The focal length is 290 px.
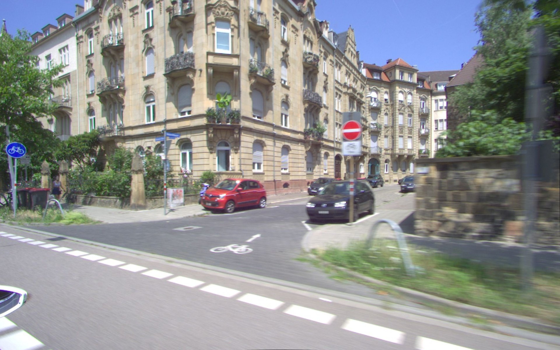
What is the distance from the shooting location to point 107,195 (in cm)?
1574

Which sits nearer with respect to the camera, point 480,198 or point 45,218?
point 480,198

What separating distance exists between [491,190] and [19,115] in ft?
61.0

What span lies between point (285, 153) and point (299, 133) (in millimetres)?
2760

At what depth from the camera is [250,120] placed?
20459 millimetres

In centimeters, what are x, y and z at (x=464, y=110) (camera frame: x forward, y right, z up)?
(2154, 1386, 504)

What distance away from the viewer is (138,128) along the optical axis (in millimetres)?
23368

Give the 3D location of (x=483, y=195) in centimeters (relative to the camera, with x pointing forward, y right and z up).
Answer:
(642, 455, -33)

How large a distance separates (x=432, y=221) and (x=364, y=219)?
12.2ft

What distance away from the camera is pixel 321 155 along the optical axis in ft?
103

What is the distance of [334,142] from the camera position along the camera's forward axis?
34529 millimetres

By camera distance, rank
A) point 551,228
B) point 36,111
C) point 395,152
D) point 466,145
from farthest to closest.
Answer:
point 395,152
point 36,111
point 466,145
point 551,228

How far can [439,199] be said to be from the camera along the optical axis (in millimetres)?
6848

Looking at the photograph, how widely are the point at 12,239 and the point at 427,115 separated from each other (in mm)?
58237

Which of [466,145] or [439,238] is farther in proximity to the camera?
[466,145]

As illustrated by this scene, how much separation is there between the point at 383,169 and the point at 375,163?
169 cm

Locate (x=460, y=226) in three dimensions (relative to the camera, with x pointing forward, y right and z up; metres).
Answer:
(6.64, 4.18, -1.03)

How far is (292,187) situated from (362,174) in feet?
74.0

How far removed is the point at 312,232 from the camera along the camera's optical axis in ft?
27.6

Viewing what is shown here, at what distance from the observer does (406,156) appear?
49.0 metres

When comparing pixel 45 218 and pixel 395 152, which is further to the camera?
pixel 395 152

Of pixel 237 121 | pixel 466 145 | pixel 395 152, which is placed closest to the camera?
pixel 466 145

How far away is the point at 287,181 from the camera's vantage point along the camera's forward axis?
2539cm
